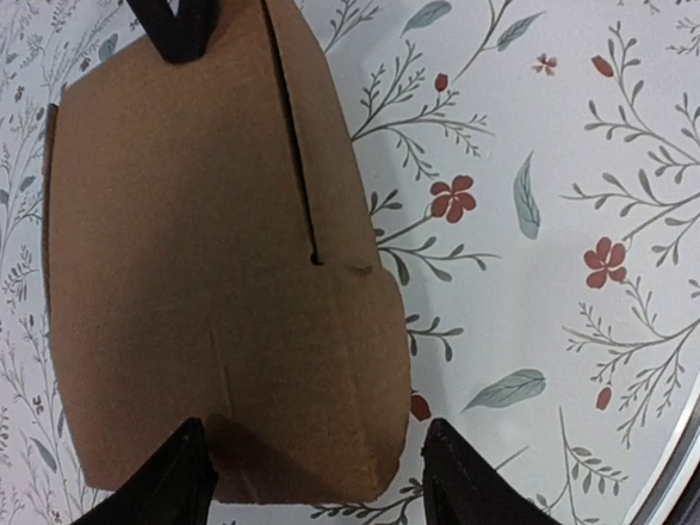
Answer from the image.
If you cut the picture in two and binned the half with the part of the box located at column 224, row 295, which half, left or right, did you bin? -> Left
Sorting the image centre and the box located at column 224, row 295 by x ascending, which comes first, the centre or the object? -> The object
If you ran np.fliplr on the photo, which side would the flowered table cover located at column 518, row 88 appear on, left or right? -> Left
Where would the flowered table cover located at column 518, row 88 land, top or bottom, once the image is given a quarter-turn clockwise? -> Bottom
